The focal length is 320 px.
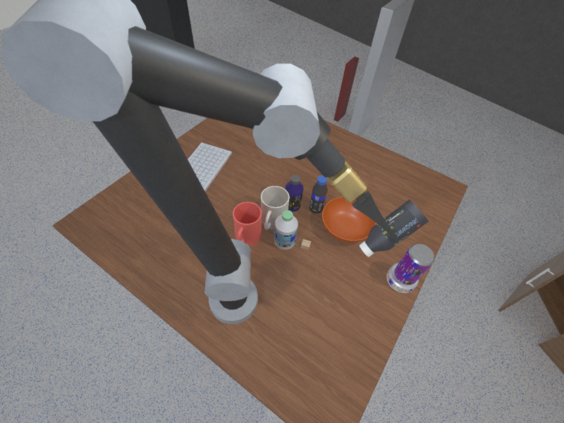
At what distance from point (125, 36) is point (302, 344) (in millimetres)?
750

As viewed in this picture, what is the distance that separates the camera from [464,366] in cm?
169.9

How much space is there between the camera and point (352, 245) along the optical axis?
101.0cm

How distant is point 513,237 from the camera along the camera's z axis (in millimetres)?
2227

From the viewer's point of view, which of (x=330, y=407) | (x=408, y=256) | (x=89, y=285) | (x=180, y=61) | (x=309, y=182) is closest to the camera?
(x=180, y=61)

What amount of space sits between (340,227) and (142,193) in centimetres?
67.9

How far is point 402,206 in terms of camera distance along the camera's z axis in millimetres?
619

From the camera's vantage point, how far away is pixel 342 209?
1076 mm

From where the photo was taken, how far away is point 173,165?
1.423 ft

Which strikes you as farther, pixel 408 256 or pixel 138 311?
pixel 138 311

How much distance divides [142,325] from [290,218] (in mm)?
1301

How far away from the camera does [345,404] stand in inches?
29.39

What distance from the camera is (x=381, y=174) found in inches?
47.55

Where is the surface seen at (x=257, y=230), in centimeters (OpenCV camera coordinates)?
(-7.2, 5.7, 94.9)

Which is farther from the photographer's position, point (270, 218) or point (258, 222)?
point (270, 218)

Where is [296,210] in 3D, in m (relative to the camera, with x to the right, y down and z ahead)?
(0.049, -0.004, 1.079)

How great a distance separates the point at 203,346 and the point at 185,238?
383 mm
